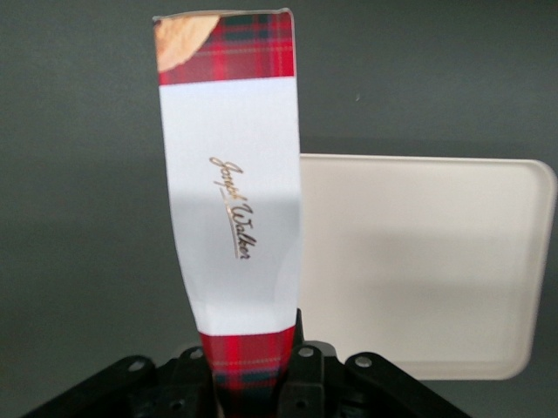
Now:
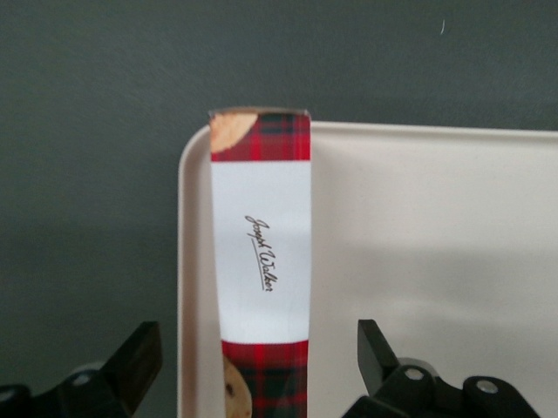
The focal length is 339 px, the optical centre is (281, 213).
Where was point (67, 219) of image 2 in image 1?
[145, 214]
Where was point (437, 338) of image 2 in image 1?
[349, 270]
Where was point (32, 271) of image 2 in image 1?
[125, 243]
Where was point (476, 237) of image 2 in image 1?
[367, 216]
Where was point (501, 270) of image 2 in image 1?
[380, 233]
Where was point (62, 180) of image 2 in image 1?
[142, 192]
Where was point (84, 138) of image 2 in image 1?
[154, 169]
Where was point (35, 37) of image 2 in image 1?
[126, 114]
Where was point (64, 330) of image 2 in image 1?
[144, 276]
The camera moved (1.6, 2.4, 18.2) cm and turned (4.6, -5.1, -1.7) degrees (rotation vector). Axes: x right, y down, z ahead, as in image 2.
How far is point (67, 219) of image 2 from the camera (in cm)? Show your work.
Same point in image 1: (145, 214)
Lens distortion: small
With the camera's turn undone = (145, 214) rotated by (-4.6, 5.1, 1.7) degrees = (178, 237)
Parallax in x = 178 - 67 = 111 px
Pixels from centre = 178 - 281 = -103 px
Depth = (focal length * move right - pixels from centre * move ahead) / parallax = (339 * 1.6 - (-103) * 18.2) / 111 = (542.4 - (-1874.6)) / 111 = 2417 / 111 = 21.8 cm
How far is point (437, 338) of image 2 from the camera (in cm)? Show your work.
Same point in image 1: (349, 270)
Lens distortion: small
With the camera's turn undone = (349, 270) rotated by (-4.6, 5.1, 1.7) degrees = (380, 303)
Parallax in x = 380 - 437 = -57 px
Pixels from centre = 380 - 281 = 99 px
Depth = (focal length * move right - pixels from centre * move ahead) / parallax = (339 * 1.6 - 99 * 18.2) / (-57) = (542.4 - 1801.8) / (-57) = -1259.4 / (-57) = 22.1 cm
